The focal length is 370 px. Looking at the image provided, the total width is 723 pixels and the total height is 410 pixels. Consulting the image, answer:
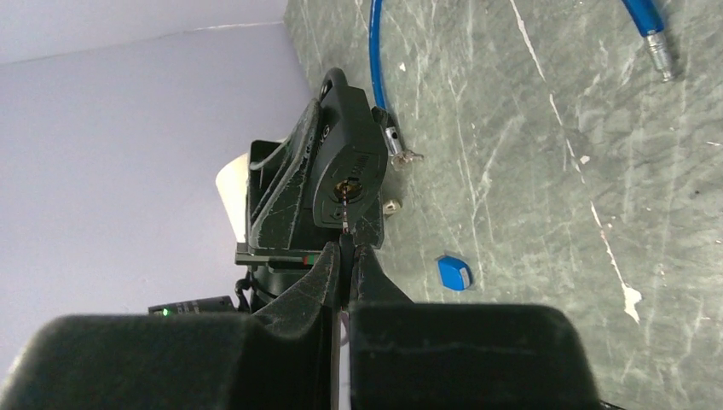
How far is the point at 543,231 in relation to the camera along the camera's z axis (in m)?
0.378

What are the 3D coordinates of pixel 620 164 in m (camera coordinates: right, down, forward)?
(0.198, -0.030, 0.288)

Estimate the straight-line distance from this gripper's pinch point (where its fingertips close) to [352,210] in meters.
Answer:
0.040

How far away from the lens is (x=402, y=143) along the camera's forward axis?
21.36 inches

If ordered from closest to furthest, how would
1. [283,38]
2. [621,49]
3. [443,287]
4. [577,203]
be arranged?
[621,49], [577,203], [443,287], [283,38]

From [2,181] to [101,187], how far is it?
132 mm

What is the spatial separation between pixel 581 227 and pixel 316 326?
0.340 metres

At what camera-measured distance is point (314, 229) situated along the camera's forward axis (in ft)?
0.661

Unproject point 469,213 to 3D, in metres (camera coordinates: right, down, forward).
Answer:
(0.128, 0.013, 0.470)

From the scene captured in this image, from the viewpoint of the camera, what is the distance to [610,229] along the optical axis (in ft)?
1.032

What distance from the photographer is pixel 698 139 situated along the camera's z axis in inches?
9.44

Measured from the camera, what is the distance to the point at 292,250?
202mm

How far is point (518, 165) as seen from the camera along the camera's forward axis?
37.5cm

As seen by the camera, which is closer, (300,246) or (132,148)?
(300,246)

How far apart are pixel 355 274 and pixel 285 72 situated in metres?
0.774

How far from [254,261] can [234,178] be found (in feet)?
1.235

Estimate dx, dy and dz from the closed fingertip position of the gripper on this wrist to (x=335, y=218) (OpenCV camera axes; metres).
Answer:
(-0.011, -0.011, 0.039)

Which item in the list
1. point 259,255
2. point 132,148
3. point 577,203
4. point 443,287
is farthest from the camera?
point 132,148

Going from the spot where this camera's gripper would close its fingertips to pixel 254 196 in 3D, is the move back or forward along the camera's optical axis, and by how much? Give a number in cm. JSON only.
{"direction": "forward", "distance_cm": 9.0}

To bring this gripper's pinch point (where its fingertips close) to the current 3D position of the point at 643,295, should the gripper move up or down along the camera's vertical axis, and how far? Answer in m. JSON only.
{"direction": "down", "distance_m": 0.060}

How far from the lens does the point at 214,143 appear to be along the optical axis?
71.8cm

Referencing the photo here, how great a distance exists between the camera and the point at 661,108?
0.251 meters

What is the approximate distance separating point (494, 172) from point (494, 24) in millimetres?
150

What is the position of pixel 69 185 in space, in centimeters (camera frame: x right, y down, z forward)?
(-50.6, -2.9, 62.0)

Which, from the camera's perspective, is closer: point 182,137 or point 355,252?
point 355,252

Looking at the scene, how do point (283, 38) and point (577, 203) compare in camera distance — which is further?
point (283, 38)

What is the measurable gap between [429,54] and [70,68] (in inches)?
25.03
